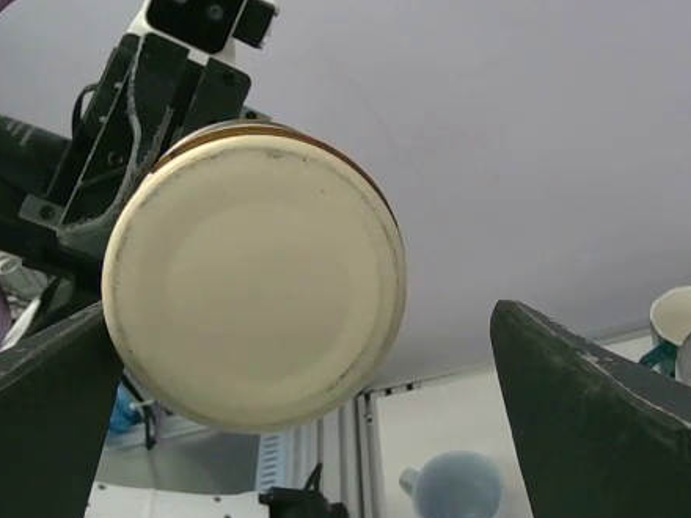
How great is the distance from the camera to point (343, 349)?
13.0cm

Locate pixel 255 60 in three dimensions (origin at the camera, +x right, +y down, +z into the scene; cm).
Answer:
(-9.0, -19.9, 60.4)

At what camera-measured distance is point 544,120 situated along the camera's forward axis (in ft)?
2.143

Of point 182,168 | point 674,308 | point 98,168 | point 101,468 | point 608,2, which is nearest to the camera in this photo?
point 182,168

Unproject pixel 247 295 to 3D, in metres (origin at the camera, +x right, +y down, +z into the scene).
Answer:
(-0.020, 0.007, 0.125)

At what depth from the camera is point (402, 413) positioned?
787mm

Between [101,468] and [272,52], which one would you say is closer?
[272,52]

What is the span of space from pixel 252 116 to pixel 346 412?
0.587 meters

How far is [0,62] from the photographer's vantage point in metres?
0.595

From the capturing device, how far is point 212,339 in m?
0.127

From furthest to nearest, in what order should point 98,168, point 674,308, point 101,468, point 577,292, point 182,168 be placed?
point 101,468 → point 577,292 → point 674,308 → point 98,168 → point 182,168

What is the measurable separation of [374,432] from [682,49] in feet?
1.796

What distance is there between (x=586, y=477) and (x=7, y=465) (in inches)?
3.57

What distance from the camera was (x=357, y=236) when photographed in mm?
124

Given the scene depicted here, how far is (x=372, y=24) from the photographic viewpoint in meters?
0.586

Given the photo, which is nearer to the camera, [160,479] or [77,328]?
[77,328]

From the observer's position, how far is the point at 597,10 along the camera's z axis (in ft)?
1.919

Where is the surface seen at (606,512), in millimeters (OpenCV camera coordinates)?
(39, 38, 95)

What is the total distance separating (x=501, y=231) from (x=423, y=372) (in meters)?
0.249

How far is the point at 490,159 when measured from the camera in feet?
2.231

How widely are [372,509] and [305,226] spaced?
64.7cm
